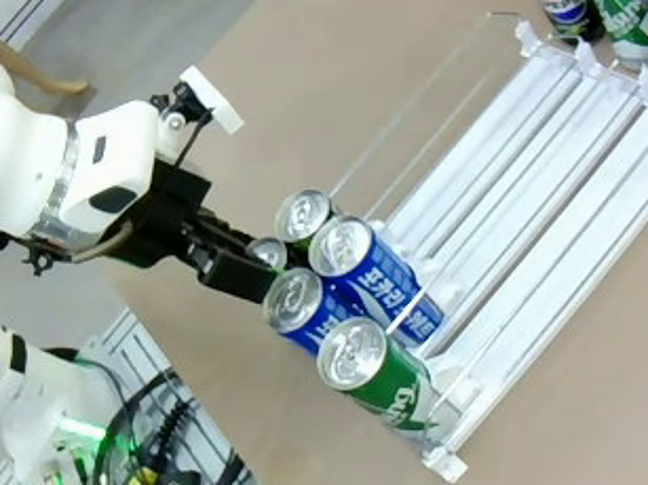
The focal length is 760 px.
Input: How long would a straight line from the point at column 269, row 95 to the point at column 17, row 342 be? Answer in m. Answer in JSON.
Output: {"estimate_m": 0.448}
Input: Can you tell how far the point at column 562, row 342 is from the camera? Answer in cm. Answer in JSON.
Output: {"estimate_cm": 58.0}
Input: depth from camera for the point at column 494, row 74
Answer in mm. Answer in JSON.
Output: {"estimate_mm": 764}
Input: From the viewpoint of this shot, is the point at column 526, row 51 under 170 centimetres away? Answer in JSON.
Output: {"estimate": true}
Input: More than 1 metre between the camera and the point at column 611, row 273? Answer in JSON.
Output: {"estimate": false}
